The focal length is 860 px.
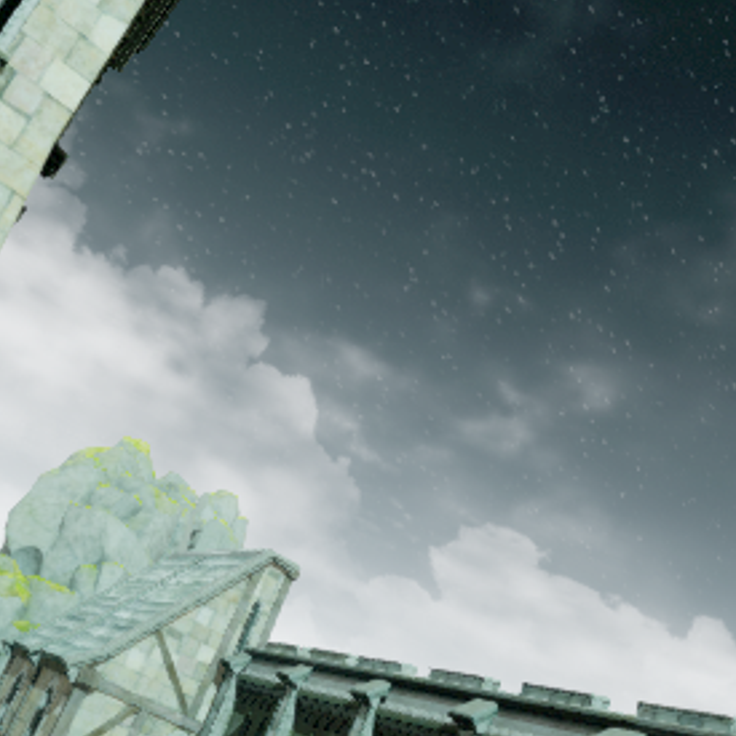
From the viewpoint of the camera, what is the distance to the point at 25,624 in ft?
121

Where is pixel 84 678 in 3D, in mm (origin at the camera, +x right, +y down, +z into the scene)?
(-8430, 9219, 23773)

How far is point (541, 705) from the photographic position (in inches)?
665

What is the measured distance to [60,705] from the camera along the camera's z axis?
24.2m

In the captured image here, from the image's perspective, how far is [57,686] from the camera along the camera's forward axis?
25225mm

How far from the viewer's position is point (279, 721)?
2285 centimetres

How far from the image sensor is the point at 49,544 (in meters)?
41.2

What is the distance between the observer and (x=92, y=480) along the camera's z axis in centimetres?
4394

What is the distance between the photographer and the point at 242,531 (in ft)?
216

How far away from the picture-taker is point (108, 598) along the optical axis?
3176 cm
